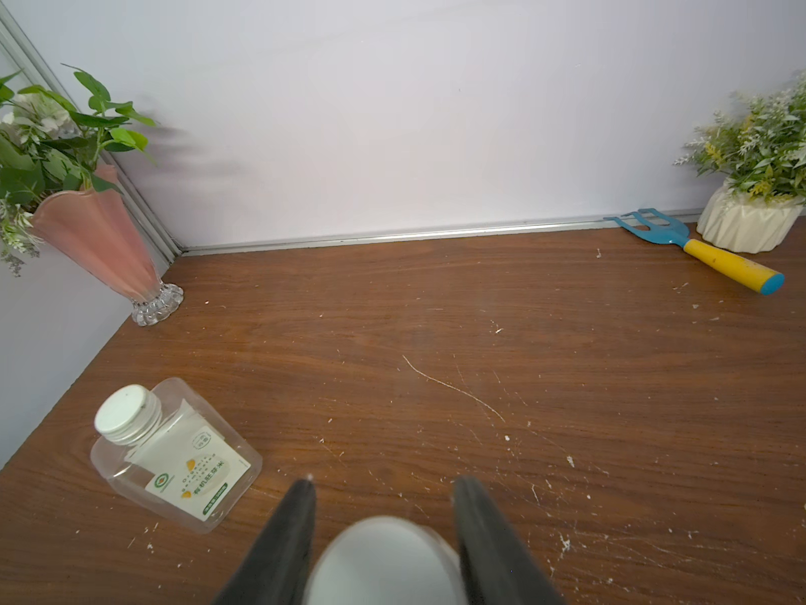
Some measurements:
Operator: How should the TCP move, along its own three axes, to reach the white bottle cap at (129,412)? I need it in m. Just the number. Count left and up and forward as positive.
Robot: [0.185, -0.095, 0.132]
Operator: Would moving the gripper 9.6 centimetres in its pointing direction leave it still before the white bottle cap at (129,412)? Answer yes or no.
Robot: Yes
